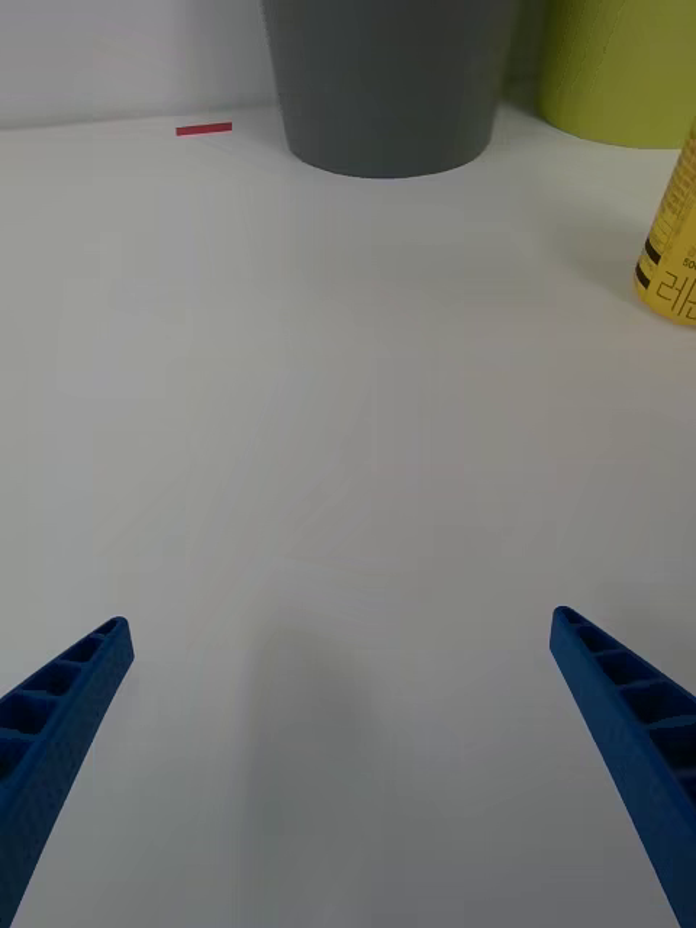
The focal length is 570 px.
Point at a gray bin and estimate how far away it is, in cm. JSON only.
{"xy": [358, 89], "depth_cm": 34.9}
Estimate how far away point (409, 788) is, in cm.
15.0
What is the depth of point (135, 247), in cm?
34.1
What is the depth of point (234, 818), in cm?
14.7
